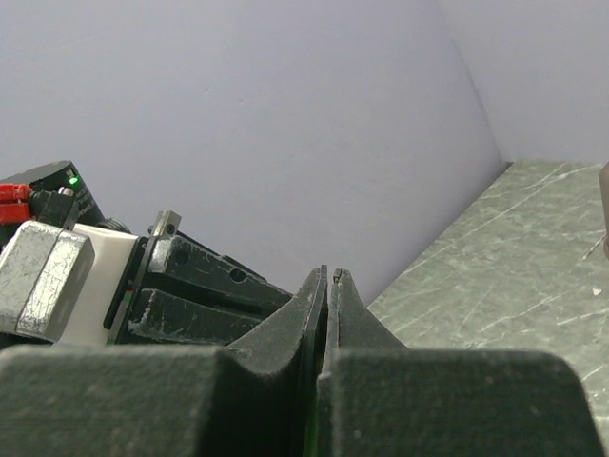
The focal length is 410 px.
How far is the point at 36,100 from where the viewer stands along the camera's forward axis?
0.547m

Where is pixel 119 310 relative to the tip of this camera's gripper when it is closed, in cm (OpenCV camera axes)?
(-10.1, 2.3, 6.7)

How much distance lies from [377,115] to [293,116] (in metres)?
0.164

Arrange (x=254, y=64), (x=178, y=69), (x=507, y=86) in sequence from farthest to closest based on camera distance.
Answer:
(x=507, y=86), (x=254, y=64), (x=178, y=69)

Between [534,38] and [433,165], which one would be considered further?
[433,165]

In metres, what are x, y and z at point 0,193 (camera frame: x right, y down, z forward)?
(-0.122, -0.014, 0.178)

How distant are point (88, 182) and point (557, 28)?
725mm

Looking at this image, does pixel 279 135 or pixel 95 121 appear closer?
pixel 95 121

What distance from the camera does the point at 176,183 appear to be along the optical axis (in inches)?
24.77

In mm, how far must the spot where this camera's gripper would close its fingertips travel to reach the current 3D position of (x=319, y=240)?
590

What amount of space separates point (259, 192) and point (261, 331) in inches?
23.54

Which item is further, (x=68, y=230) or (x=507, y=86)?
(x=507, y=86)

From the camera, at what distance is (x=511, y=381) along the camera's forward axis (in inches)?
1.19

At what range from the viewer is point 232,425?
4.0 centimetres

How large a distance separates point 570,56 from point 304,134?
44.4 centimetres

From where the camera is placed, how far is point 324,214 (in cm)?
73.3

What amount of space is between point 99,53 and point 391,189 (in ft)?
1.669

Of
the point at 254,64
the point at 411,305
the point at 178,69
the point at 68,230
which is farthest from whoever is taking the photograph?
the point at 411,305

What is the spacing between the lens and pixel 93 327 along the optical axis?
214 mm

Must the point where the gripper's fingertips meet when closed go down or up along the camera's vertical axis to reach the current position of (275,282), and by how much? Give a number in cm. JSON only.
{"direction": "down", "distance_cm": 7.4}

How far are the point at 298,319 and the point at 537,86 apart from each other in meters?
0.780

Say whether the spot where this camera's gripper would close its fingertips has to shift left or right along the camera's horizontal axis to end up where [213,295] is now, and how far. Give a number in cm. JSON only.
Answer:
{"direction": "left", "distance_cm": 5.8}

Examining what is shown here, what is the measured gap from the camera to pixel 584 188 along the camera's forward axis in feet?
2.161

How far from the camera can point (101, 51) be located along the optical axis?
1.851ft

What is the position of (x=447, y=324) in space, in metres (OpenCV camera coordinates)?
(0.220, 0.146, 0.613)

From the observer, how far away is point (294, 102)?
0.677 m

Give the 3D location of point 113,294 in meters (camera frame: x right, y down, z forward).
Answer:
(-0.096, 0.033, 0.220)
